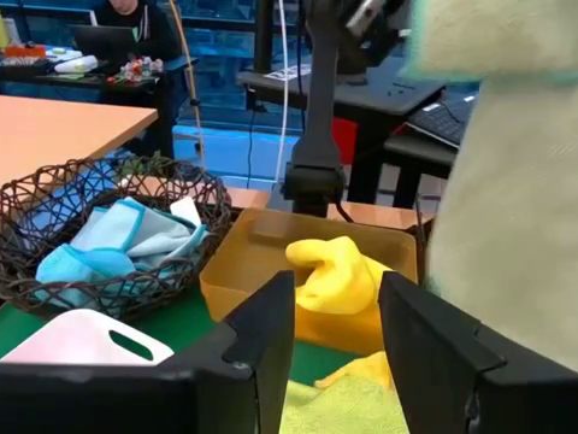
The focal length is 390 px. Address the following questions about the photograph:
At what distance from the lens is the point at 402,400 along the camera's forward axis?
0.085 meters

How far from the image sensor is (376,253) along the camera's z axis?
558 mm

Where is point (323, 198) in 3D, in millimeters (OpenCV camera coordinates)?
(50, -27, 571)

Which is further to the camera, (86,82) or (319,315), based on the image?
(86,82)

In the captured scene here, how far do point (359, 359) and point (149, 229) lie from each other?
0.925 feet

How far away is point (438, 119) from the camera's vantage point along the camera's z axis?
0.890m

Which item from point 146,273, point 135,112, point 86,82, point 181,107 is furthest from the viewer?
point 181,107

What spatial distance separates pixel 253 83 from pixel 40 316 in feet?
2.517

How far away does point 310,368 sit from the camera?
0.427 metres

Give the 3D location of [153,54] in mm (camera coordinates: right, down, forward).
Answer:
(-763, -912, 2194)

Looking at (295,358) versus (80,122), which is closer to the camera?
(295,358)

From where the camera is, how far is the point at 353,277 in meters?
0.397

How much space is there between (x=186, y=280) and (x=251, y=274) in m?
0.122

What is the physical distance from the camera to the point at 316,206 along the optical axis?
0.585m

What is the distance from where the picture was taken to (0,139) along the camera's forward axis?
896mm

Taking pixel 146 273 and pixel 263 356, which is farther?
pixel 146 273

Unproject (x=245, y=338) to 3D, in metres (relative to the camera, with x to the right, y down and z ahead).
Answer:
(-0.007, 0.021, 0.066)

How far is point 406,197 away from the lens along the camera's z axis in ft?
3.075

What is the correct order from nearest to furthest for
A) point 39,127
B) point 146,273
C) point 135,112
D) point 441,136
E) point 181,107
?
point 146,273 → point 441,136 → point 39,127 → point 135,112 → point 181,107

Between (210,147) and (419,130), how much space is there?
2.431m

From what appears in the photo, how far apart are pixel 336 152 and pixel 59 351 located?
0.403 meters

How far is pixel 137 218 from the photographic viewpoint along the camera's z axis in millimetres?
457

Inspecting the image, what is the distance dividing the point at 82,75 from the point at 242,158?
1.285 m
